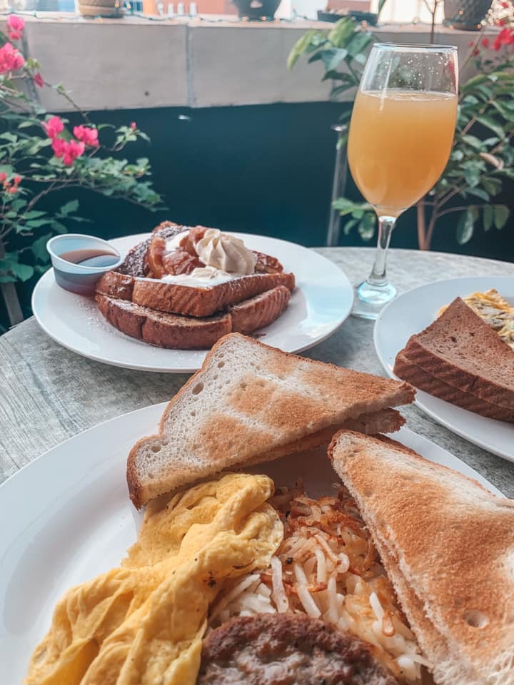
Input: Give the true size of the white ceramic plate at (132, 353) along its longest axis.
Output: 22 centimeters.
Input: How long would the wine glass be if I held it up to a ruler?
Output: 21 centimeters.
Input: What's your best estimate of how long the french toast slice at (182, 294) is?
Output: 14 centimeters.
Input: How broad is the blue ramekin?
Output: 5 centimeters.
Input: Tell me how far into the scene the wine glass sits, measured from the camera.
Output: 58 centimeters.
